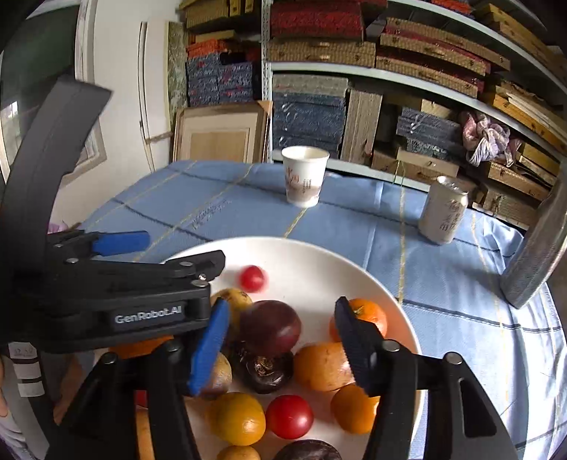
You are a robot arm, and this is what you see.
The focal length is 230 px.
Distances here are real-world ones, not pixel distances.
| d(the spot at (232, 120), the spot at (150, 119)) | 54.0 centimetres. |
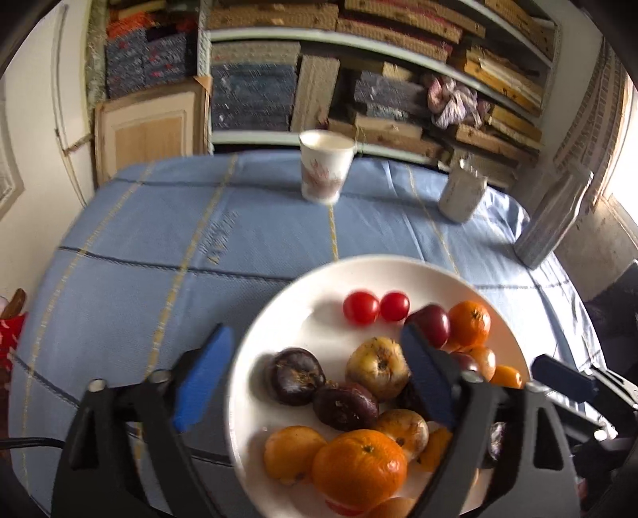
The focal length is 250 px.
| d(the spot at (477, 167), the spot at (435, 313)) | 132.2 centimetres. |
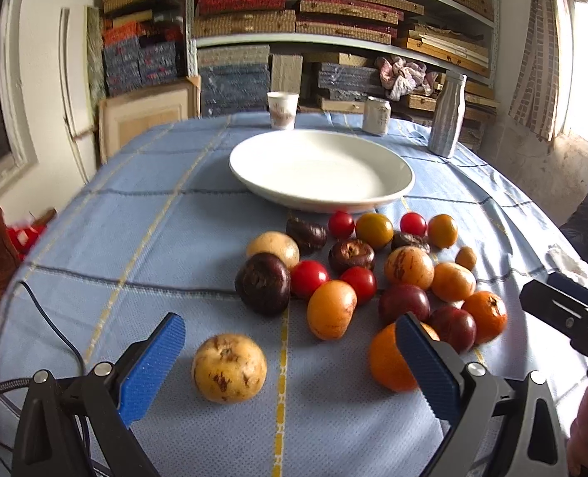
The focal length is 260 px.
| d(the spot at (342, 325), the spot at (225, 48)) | 147.1 centimetres. |
